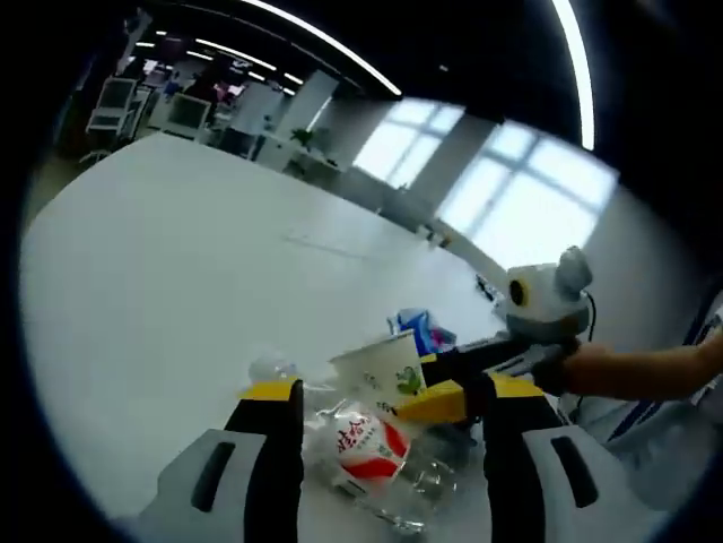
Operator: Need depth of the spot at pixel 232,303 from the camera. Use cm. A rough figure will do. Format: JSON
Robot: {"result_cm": 21}
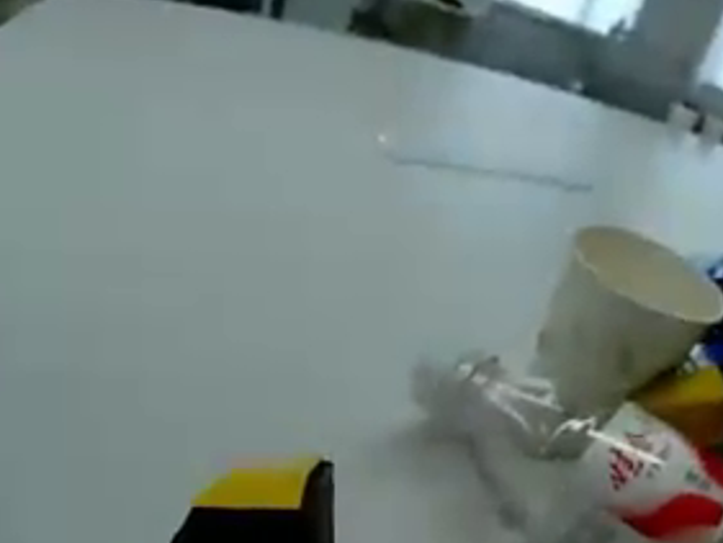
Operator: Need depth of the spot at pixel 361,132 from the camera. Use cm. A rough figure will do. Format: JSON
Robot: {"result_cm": 50}
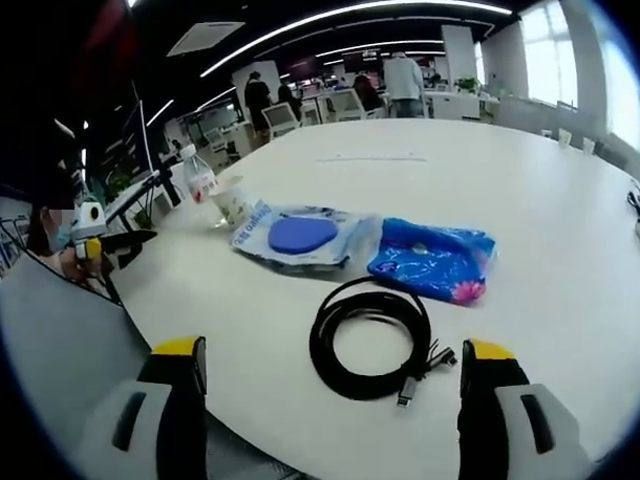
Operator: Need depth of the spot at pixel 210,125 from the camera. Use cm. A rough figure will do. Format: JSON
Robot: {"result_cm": 465}
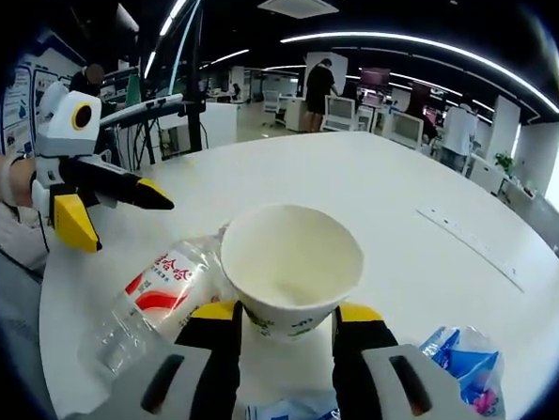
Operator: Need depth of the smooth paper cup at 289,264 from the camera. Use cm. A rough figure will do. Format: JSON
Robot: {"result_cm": 11}
